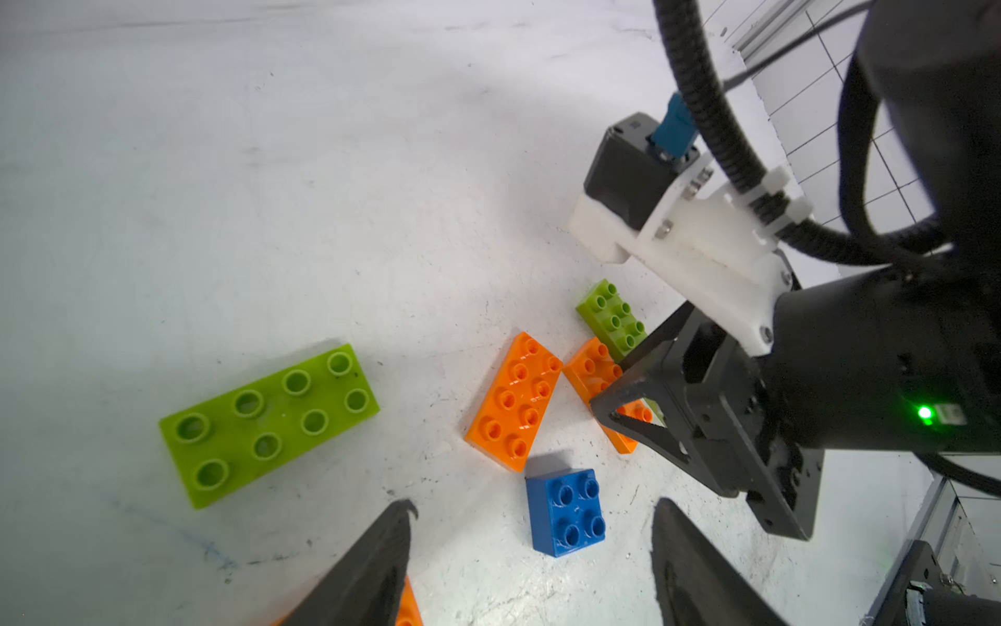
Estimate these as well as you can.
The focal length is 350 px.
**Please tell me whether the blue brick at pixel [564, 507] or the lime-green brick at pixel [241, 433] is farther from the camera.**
blue brick

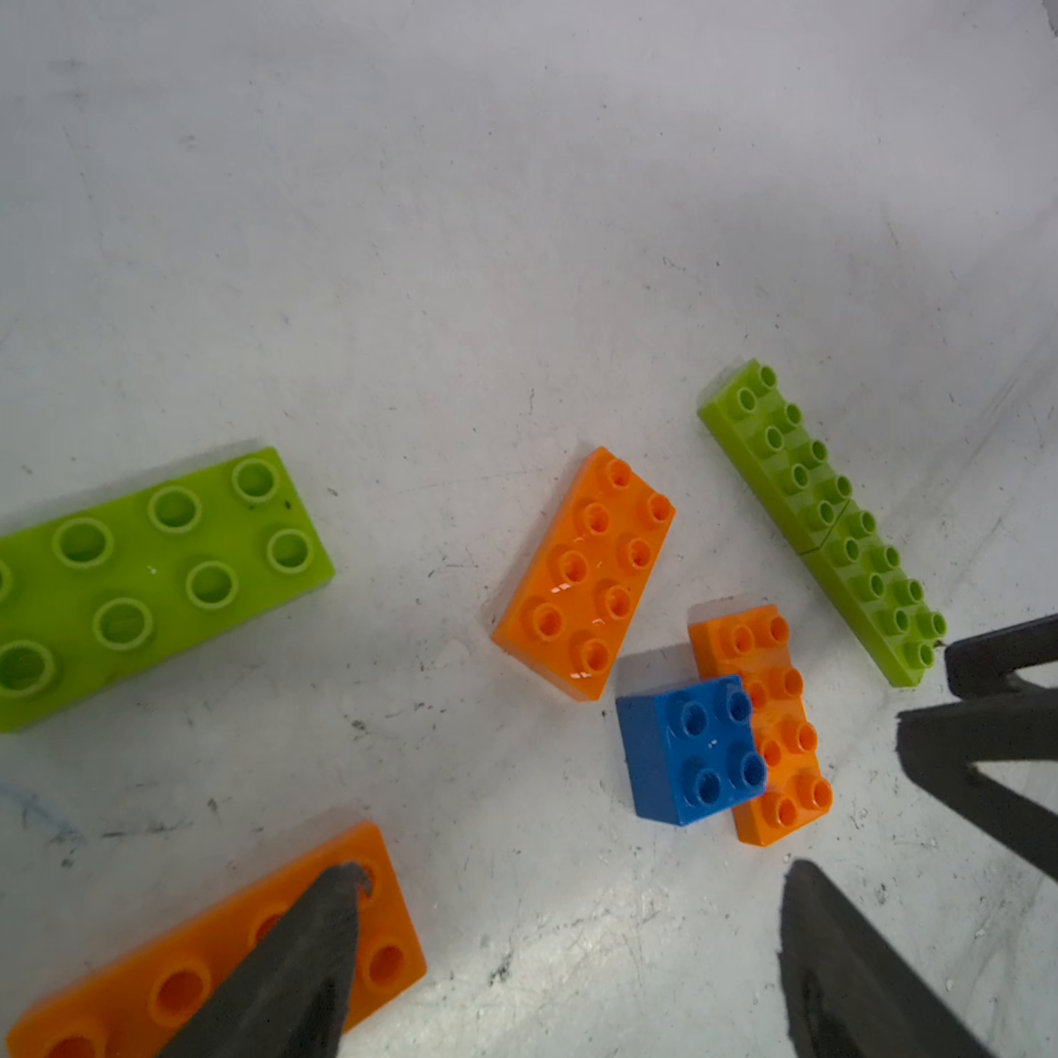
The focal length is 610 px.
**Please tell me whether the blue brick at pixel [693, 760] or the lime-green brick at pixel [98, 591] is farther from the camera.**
blue brick

